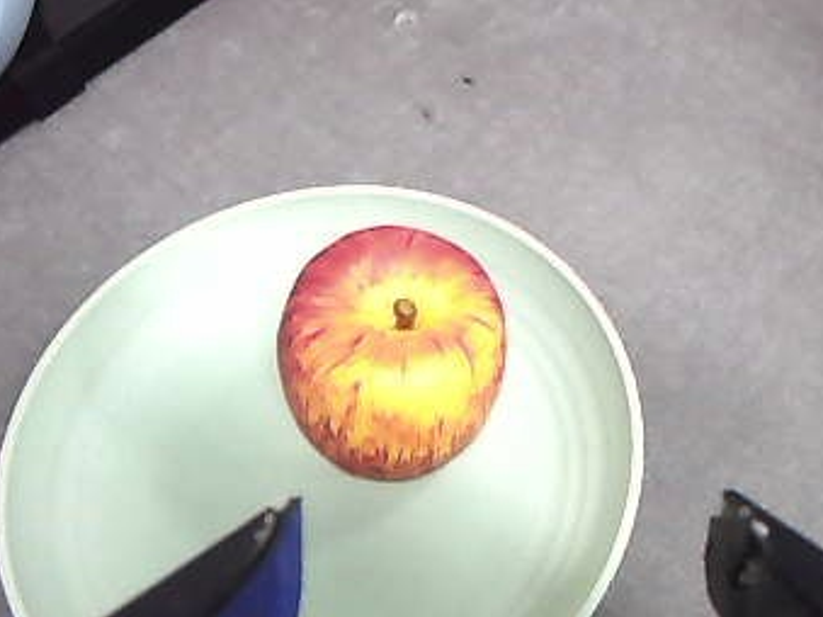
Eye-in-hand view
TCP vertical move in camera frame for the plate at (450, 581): Down
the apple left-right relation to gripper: Left
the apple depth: 0.32 m
